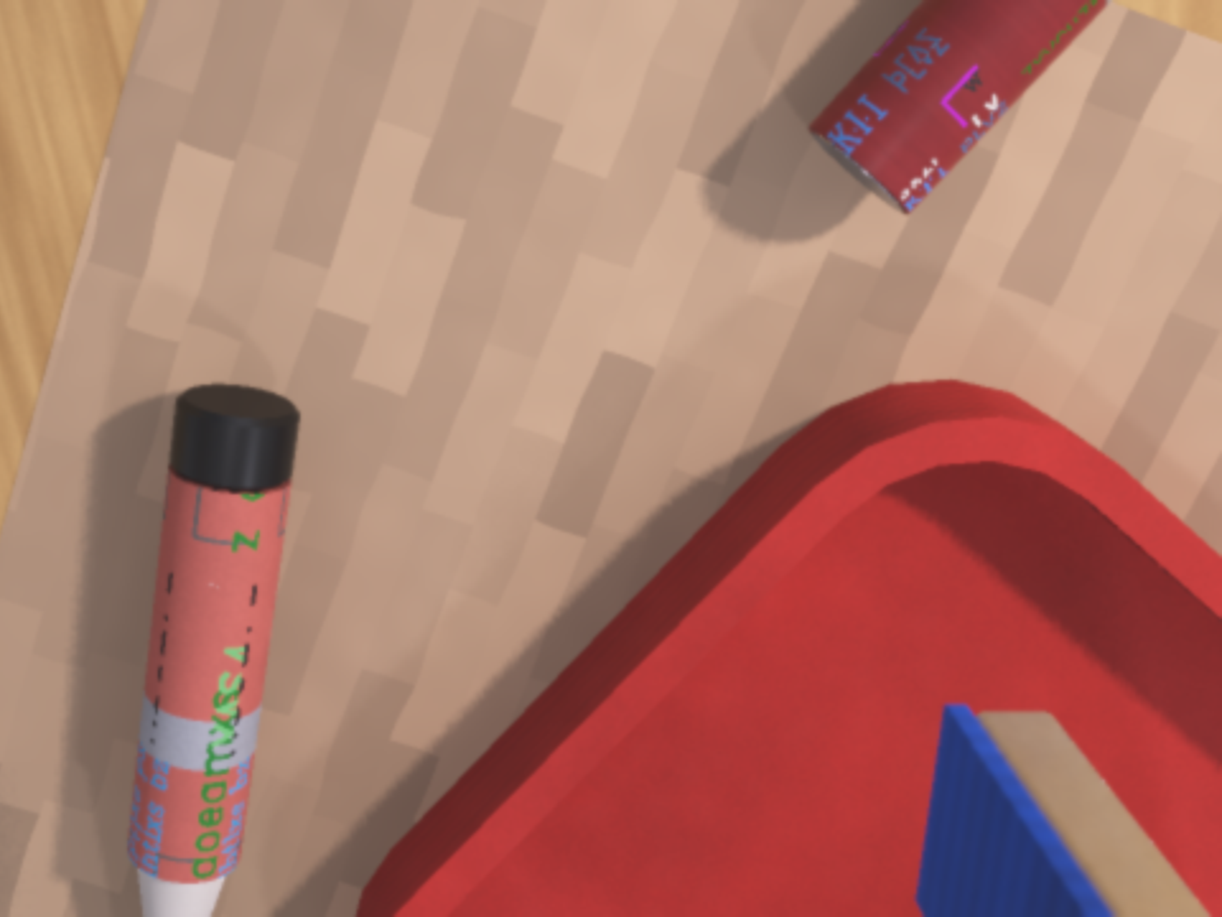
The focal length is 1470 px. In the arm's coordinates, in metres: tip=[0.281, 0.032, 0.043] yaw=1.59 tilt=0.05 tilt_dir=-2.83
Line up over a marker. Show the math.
Marker: pixel (210, 640)
Going straight down, the gripper lands at: (423, 428)
Error right in the image ≈ -0.032 m
Error up in the image ≈ -0.026 m
Image right, in the arm's axes = (cos(yaw), sin(yaw)) = (cos(1.59), sin(1.59)) = (-0.019, 1.000)
Image up, in the arm's axes = (-sin(yaw), cos(yaw)) = (-1.000, -0.019)
Move = error right × image right + error up × image up = -0.032 × (-0.019, 1.000) + (-0.026) × (-1.000, -0.019) = (0.027, -0.032) m
New position = tip + move = (0.281, 0.032) + (0.027, -0.032) = (0.308, 0.000) m
Length of the move = √(0.027² + (-0.032)²) = 0.042 m
Lined up already (within 0.02 m)? 0.042 ≥ 0.02, so no
